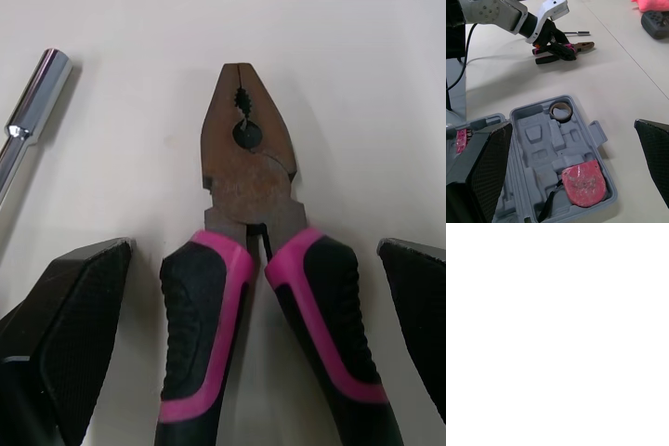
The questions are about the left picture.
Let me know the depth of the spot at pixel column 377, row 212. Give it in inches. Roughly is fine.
4in or so.
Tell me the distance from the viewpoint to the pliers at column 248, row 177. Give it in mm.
The pliers at column 248, row 177 sits about 97mm away.
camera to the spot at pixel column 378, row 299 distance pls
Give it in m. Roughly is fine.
Around 0.10m.
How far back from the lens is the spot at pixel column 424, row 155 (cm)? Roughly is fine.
It's 12cm away.
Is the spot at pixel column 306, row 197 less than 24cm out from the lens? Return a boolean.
True
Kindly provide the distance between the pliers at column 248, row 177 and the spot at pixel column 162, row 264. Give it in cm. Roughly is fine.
About 3cm apart.
